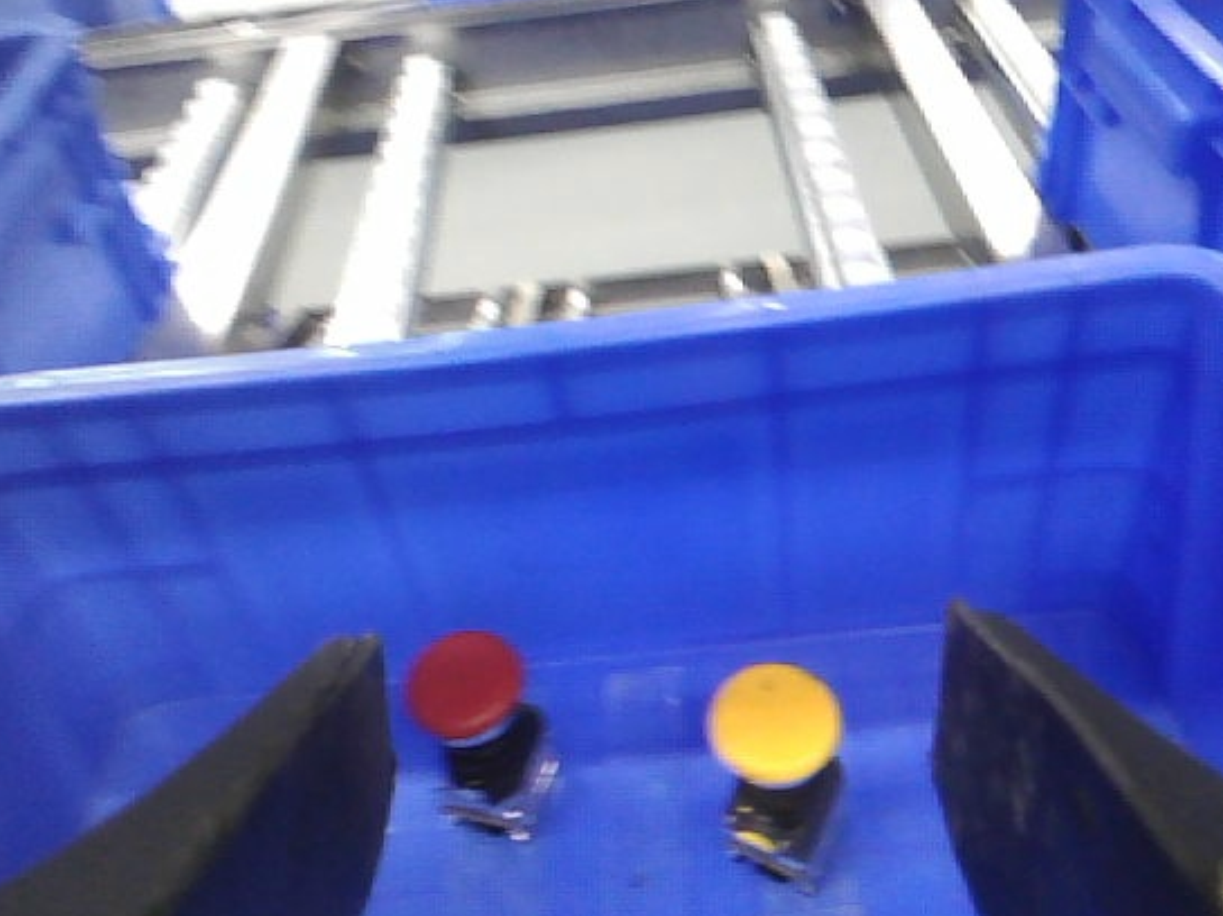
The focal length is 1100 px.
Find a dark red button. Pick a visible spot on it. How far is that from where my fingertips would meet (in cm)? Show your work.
Where the fingertips would meet: pixel (667, 706), depth ~ 11.7 cm
Dark red button: pixel (463, 681), depth ~ 35.6 cm
Forward = object depth - fingertip depth = 35.6 - 11.7 = 23.9 cm
Right of the fingertips ~ -6.0 cm
Down from the fingertips ~ 5.7 cm
Distance = sqrt(forward**2 + right**2 + down**2) = sqrt(23.9**2 + (-6.0)**2 + 5.7**2) = 25.3 cm
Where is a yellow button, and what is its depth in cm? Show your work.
Position in the image: (773, 719)
Edge pixels: (729, 678), (819, 768)
Span in the image = sqrt((819 - 729)**2 + (768 - 678)**2) = 127 px
Real span ~ 3.8 cm
Distance = focal length * real span / span in the image = 1100 * 3.8 / 127 = 32.9 cm
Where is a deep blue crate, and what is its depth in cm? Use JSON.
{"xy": [1208, 126], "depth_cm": 44.7}
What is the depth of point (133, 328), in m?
0.63
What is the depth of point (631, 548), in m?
0.40
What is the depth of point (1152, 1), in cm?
49.3
